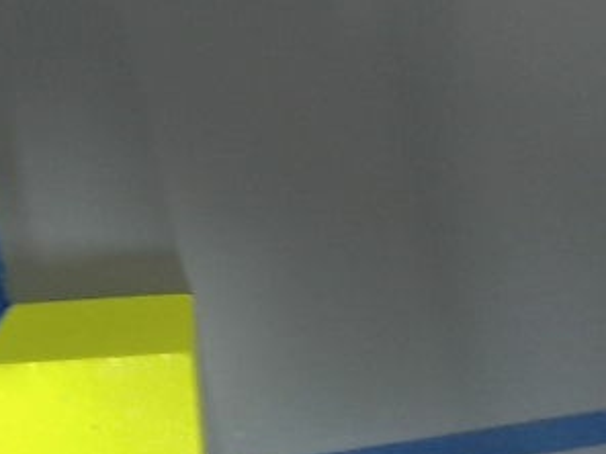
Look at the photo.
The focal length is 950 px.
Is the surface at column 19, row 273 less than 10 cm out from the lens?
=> no
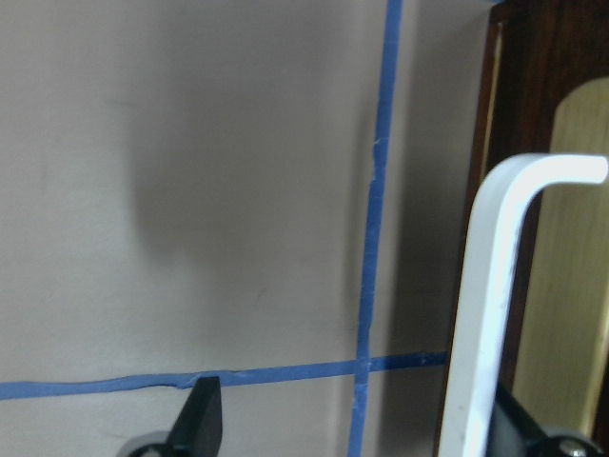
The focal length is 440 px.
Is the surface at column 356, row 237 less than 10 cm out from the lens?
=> no
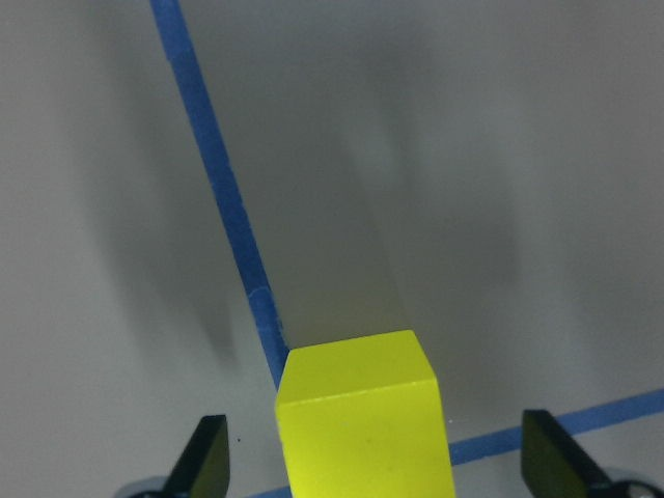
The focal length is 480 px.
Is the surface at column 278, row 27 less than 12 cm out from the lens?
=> no
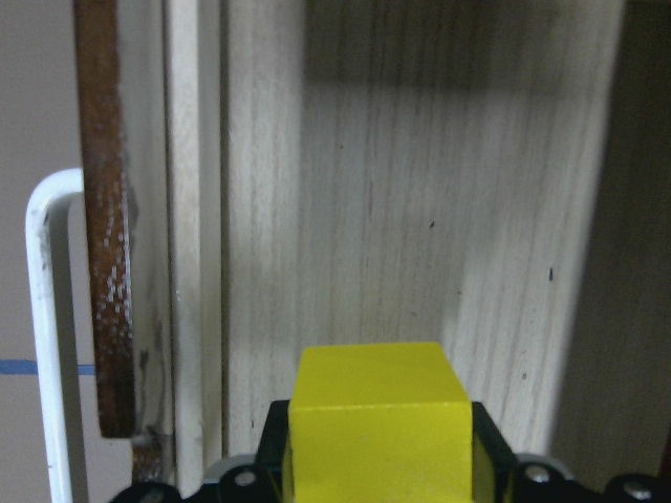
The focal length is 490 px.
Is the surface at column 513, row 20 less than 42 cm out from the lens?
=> yes
